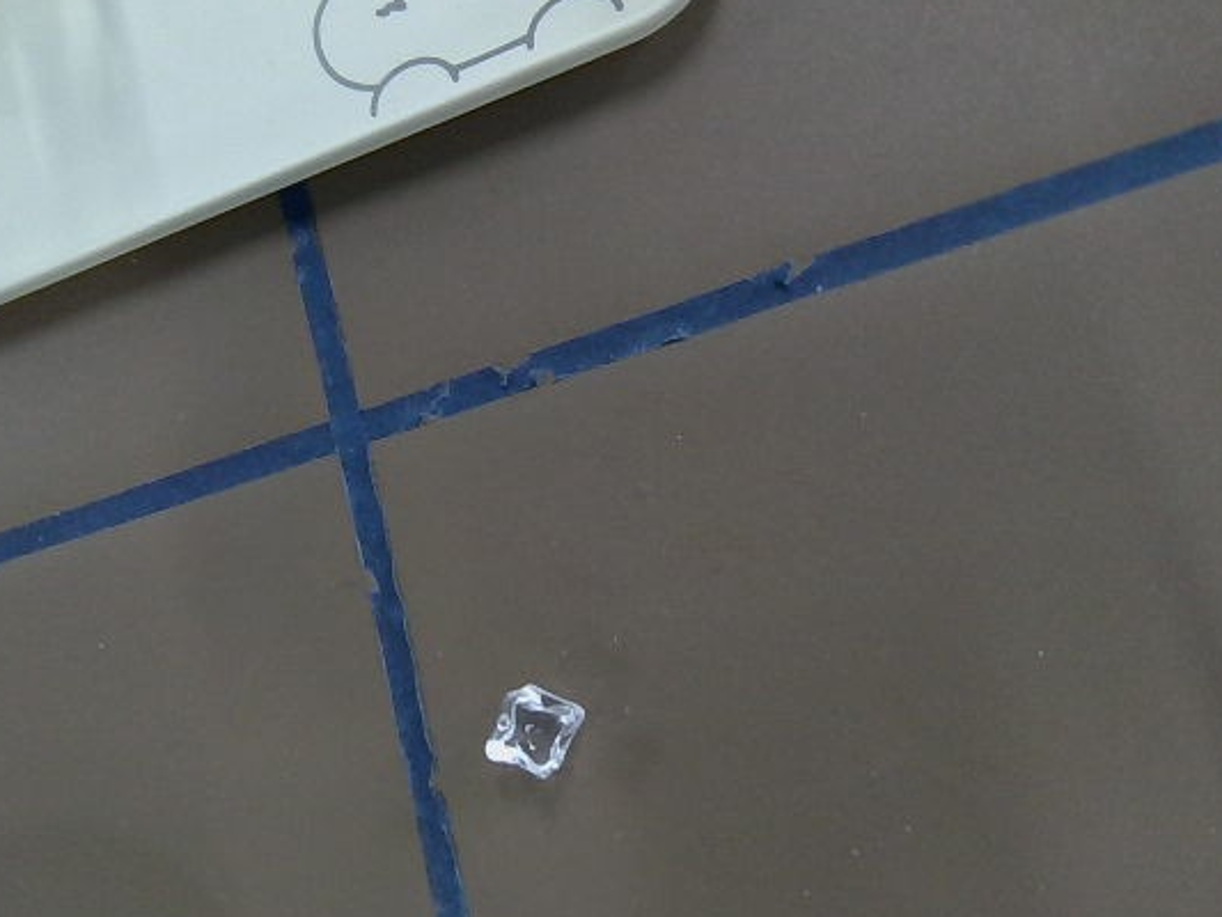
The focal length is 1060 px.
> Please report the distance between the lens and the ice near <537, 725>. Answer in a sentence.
The ice near <537, 725> has a depth from the camera of 28.8 centimetres.
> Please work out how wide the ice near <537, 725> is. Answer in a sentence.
To fit around the ice near <537, 725>, the fingers should spread 2.1 centimetres.
